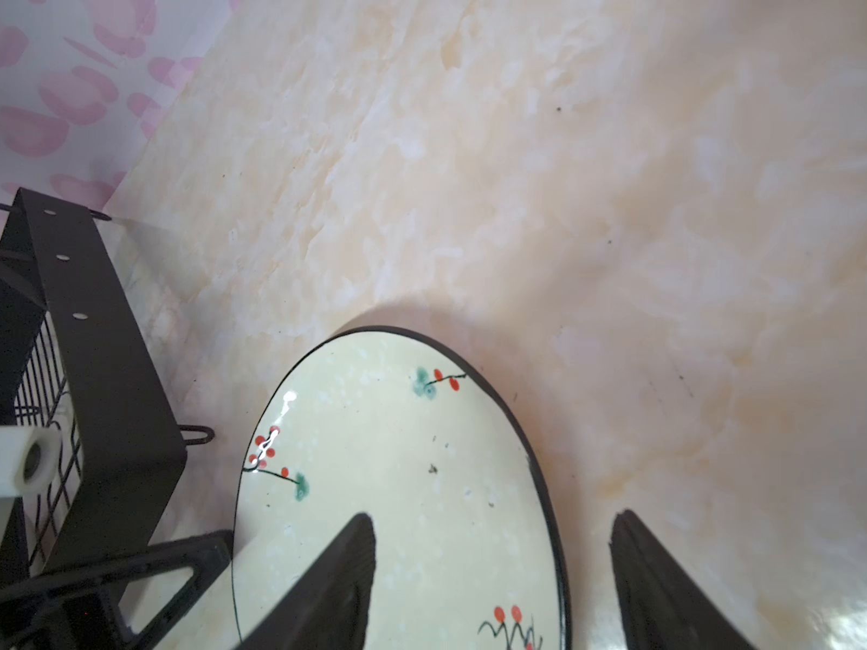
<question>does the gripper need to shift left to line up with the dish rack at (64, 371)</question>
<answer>Yes.</answer>
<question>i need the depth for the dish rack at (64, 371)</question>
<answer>~24.6 cm.</answer>
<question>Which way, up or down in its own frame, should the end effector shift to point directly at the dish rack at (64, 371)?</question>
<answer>Down.</answer>
